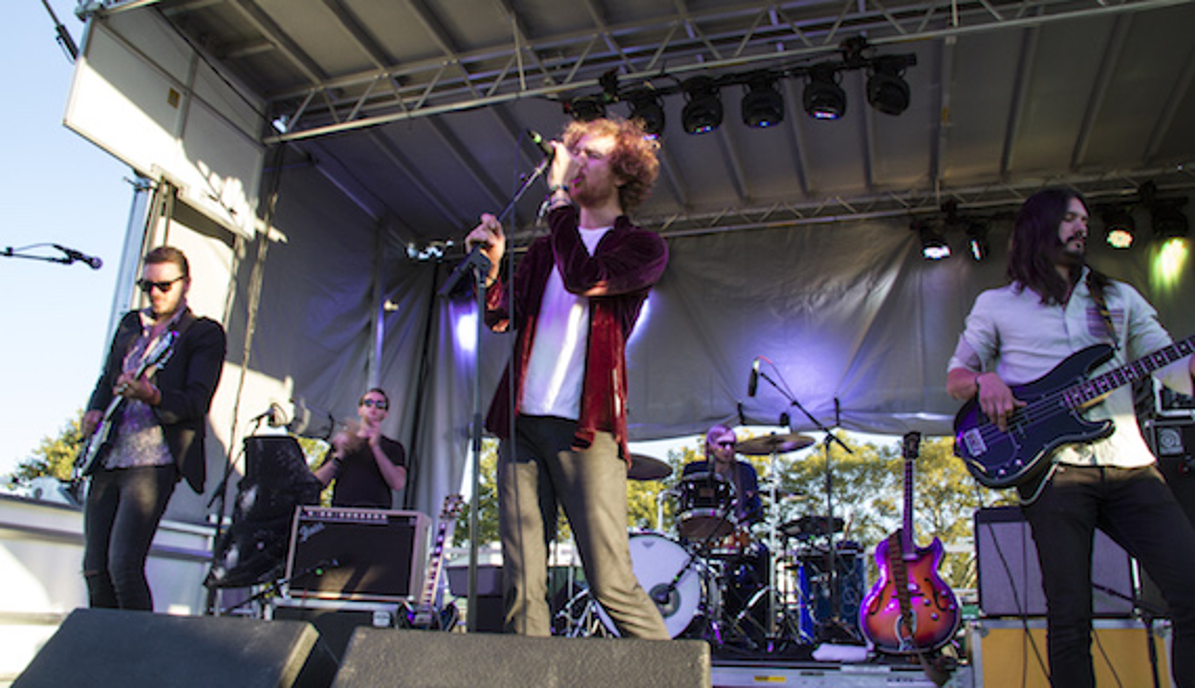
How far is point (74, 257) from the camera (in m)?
4.484
